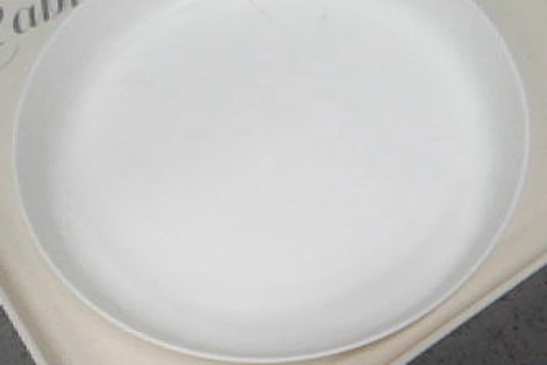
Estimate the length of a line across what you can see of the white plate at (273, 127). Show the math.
Actual span ≈ 18.4 cm
Edges: (15, 144), (526, 144)
Apparent span = 526 − 15 = 511 px
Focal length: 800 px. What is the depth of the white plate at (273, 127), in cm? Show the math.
Depth = focal length × actual span ÷ apparent span = 800 × 18.4 ÷ 511 = 28.8 cm
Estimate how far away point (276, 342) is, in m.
0.274
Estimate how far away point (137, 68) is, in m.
0.324
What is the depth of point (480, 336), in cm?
27.9
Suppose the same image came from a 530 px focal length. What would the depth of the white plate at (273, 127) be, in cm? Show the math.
Depth = focal length × actual span ÷ apparent span = 530 × 18.4 ÷ 511 = 19.1 cm
